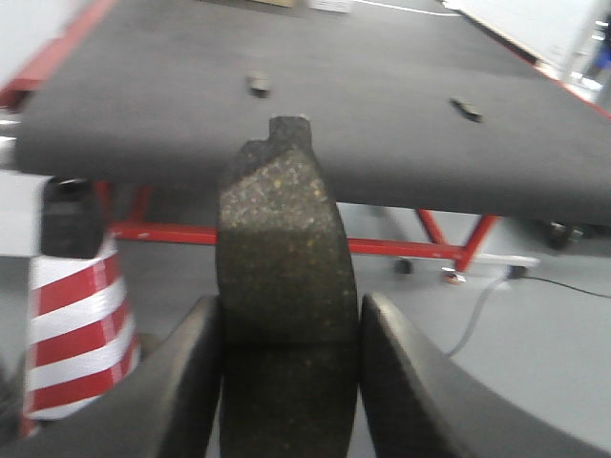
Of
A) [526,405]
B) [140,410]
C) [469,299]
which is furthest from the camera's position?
[469,299]

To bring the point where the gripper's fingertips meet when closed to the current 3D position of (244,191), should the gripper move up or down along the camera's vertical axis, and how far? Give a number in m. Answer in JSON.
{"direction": "up", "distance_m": 0.034}

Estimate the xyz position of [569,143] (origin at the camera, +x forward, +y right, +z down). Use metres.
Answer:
(0.990, 0.576, -0.135)

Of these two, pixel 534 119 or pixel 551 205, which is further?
pixel 534 119

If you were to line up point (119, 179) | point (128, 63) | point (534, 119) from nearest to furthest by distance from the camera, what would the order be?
1. point (119, 179)
2. point (128, 63)
3. point (534, 119)

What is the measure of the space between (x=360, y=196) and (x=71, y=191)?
0.504 metres

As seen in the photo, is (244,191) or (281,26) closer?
(244,191)

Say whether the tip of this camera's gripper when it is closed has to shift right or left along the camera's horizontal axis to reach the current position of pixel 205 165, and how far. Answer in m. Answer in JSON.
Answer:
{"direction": "left", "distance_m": 0.138}

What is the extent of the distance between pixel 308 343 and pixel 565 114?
1.235 metres

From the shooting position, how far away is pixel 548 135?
1.006 meters

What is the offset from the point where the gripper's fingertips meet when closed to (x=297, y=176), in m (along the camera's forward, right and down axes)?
(0.003, 0.001, -0.038)

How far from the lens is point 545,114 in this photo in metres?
1.116

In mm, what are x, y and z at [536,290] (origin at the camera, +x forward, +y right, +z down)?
(1982, 1013, 345)

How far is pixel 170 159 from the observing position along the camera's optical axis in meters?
0.732

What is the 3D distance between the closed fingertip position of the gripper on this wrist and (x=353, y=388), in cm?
5.6

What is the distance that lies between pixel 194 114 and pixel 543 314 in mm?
1677

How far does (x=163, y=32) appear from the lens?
110.6cm

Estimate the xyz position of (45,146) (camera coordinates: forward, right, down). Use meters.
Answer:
(0.703, -0.368, -0.091)

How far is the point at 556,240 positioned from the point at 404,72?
1524 millimetres

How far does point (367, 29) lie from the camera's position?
4.916ft

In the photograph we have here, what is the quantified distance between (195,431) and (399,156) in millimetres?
762

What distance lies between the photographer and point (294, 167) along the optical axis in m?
0.125

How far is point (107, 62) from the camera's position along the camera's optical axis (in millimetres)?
914

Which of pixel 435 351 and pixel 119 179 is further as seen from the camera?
pixel 119 179

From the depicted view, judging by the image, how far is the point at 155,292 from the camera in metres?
1.587

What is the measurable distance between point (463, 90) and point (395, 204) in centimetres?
50.6

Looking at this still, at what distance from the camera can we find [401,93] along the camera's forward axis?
1053 millimetres
